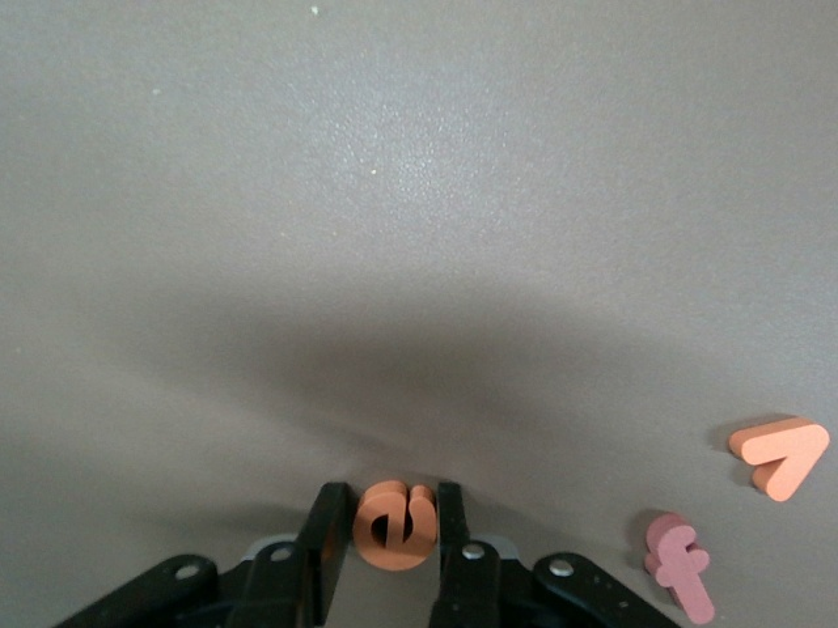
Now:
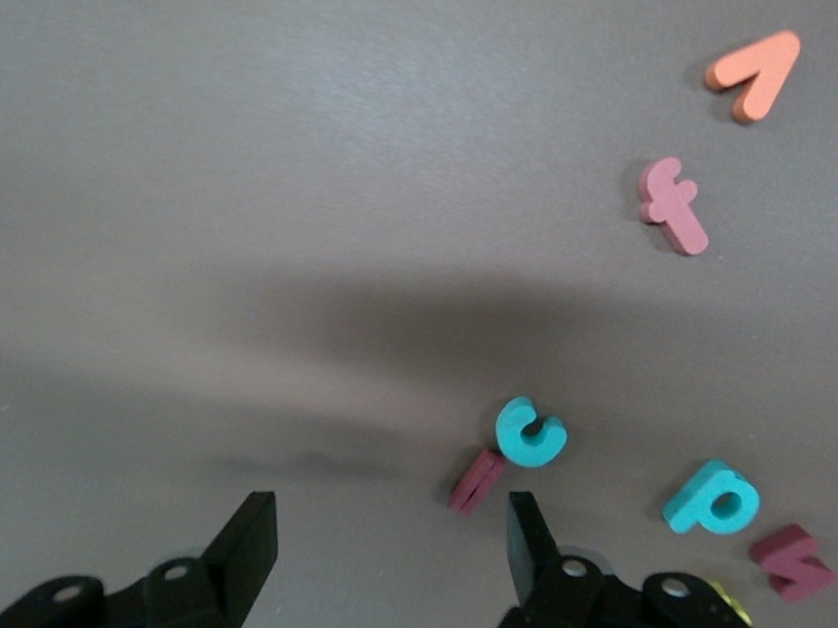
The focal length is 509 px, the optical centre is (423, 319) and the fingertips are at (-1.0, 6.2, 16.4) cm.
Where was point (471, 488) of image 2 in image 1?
out of view
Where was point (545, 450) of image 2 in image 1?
out of view
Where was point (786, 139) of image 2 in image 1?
[803, 513]
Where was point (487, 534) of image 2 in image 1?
out of view
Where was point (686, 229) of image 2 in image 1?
[693, 599]
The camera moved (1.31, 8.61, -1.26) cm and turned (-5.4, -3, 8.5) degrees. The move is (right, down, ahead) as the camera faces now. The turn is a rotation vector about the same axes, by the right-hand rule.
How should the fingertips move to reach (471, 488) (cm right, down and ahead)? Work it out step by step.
In image 1: out of view, so can't triangulate
Depth: about 19.0 cm
Right of the camera = (x - centre x) * depth / focal length = (471 - 423) * 19.0 / 509 = 1.8 cm
Down from the camera = (y - centre y) * depth / focal length = (488 - 319) * 19.0 / 509 = 6.3 cm
From the fingertips = (right, down, depth) - fingertips = (1.8, 6.3, 19.0) - (-1.0, 6.2, 16.4) = (2.8, 0.1, 2.6) cm
Would closing now pinch that exact spot? no
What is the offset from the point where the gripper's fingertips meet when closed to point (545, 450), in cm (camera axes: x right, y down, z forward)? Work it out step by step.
In image 1: out of view, so can't triangulate
Depth: about 18.6 cm
Right of the camera = (x - centre x) * depth / focal length = (545 - 423) * 18.6 / 509 = 4.5 cm
Down from the camera = (y - centre y) * depth / focal length = (450 - 319) * 18.6 / 509 = 4.8 cm
From the fingertips = (right, down, depth) - fingertips = (4.5, 4.8, 18.6) - (-1.0, 6.2, 16.4) = (5.5, -1.4, 2.2) cm
Would closing now pinch that exact spot? no
